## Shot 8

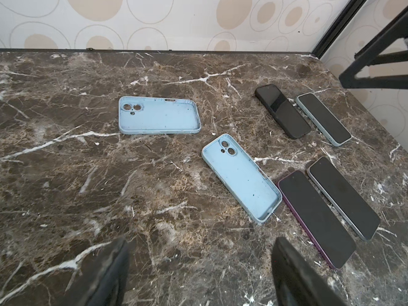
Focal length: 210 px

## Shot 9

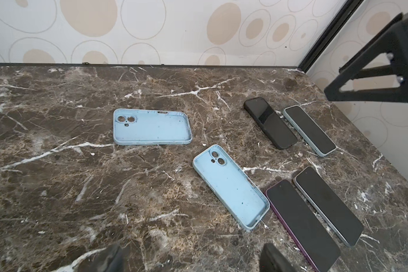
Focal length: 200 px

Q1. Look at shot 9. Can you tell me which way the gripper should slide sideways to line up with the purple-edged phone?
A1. right

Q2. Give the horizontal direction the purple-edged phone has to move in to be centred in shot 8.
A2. left

